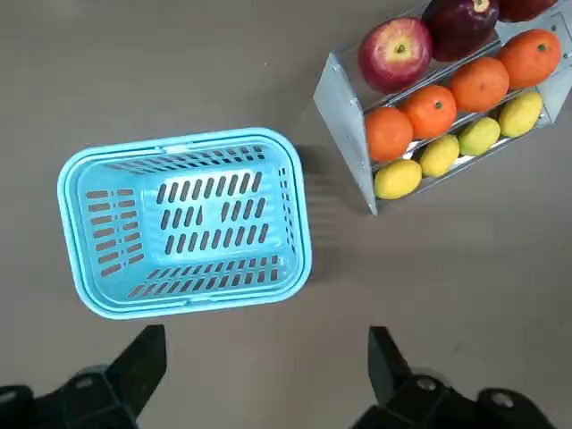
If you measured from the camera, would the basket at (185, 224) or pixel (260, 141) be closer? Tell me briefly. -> Pixel (260, 141) is closer.
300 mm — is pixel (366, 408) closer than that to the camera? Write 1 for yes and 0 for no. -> 0
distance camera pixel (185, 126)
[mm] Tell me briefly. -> 616 mm from the camera.
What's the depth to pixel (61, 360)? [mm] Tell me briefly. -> It's about 658 mm away.
